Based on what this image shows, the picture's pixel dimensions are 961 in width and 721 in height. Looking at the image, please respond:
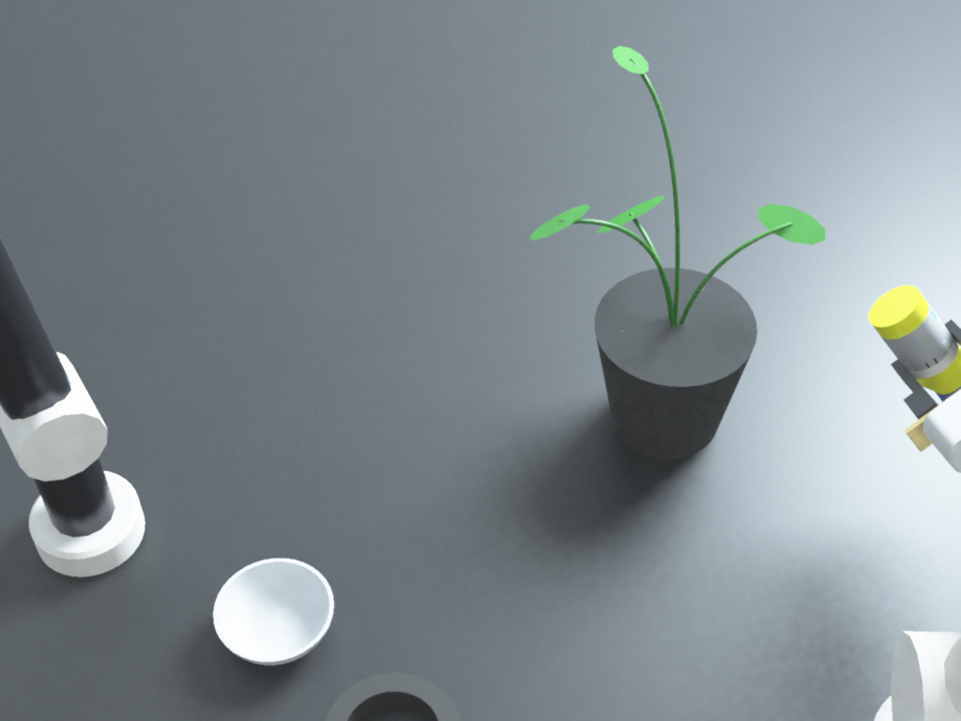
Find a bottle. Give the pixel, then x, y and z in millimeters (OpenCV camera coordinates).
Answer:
(919, 339), at (353, -17, 1199)

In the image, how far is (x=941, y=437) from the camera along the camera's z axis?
3.683 feet

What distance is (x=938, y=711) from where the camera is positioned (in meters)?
1.026

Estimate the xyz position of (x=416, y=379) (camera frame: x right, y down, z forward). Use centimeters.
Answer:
(-6.2, 1.9, 143.5)

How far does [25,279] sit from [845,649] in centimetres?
89.0

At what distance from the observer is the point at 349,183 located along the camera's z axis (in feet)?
5.331

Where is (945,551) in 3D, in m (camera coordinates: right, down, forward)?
(0.403, 0.166, 1.292)

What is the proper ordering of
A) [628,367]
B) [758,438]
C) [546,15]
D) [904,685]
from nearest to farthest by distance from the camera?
[904,685]
[628,367]
[758,438]
[546,15]

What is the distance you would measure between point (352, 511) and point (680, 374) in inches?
12.52

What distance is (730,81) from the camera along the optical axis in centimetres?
172.9

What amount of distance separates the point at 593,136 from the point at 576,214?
0.495 metres

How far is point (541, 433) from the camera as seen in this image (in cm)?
138.8

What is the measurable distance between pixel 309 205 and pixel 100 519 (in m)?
0.468

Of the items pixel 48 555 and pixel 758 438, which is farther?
pixel 758 438

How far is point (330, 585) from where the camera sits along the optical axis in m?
1.282

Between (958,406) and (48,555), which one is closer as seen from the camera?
(958,406)

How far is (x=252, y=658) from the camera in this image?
119.9 centimetres

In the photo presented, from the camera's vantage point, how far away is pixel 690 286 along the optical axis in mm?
1333
